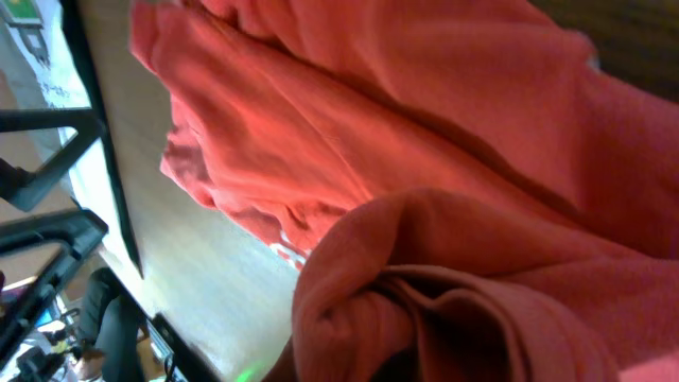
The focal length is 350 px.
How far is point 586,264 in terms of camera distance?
0.100 m

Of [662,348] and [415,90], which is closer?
[662,348]

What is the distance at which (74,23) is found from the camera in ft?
1.344

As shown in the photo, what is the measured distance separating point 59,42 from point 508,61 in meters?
0.510

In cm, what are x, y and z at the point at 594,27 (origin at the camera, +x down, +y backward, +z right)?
(-5.3, -11.1, 8.4)

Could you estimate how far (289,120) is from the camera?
18.3cm

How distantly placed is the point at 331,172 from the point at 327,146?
0.013 m

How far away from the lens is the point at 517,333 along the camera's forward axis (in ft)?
0.229

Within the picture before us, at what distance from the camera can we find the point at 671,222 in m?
0.112

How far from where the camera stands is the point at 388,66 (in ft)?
0.471

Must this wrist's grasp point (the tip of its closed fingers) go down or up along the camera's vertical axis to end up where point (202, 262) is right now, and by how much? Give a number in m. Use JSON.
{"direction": "down", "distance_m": 0.049}

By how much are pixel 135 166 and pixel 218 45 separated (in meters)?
0.328

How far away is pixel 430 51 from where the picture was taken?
0.444 feet

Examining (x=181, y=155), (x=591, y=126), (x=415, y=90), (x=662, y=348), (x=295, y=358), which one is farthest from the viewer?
(x=181, y=155)

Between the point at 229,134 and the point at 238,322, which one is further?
the point at 238,322

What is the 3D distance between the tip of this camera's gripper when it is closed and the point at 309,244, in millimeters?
130

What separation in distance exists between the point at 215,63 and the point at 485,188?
15.8 cm

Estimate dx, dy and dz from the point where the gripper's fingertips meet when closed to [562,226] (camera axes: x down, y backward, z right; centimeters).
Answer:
(-2.2, -2.1, 7.7)

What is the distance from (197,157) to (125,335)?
1.448 m

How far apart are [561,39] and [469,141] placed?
4.5 centimetres

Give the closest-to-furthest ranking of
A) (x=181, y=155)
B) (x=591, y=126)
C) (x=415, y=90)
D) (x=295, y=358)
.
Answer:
(x=295, y=358), (x=591, y=126), (x=415, y=90), (x=181, y=155)

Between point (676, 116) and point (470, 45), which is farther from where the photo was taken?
point (470, 45)

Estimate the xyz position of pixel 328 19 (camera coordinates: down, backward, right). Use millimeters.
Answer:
(-75, -150, -4)

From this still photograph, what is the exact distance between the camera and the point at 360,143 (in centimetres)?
16.2

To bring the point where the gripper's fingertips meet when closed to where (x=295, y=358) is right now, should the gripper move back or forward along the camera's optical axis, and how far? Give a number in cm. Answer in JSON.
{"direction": "back", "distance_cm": 3.3}

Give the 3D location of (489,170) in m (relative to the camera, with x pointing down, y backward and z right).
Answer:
(-0.008, -0.137, 0.061)

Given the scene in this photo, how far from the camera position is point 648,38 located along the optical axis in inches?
4.10
